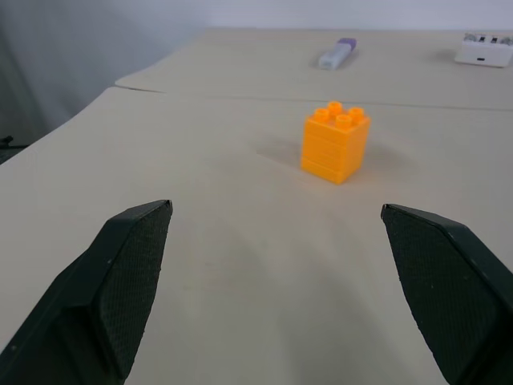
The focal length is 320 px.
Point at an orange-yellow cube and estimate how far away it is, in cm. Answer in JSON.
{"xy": [335, 131], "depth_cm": 18.9}
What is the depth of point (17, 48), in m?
0.83
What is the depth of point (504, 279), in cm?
6.1
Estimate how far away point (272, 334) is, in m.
0.12
